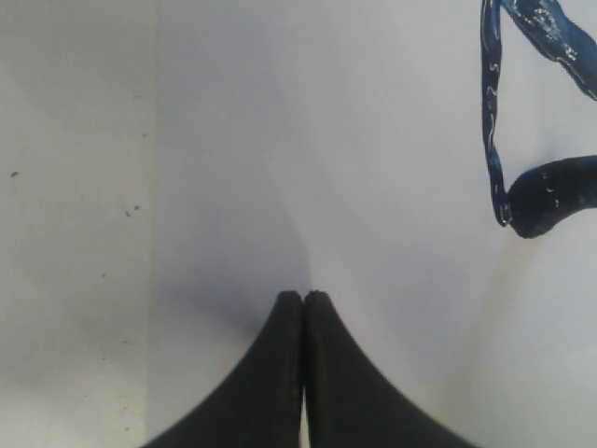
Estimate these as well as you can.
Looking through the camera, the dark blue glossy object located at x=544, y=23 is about 16.5 centimetres away.
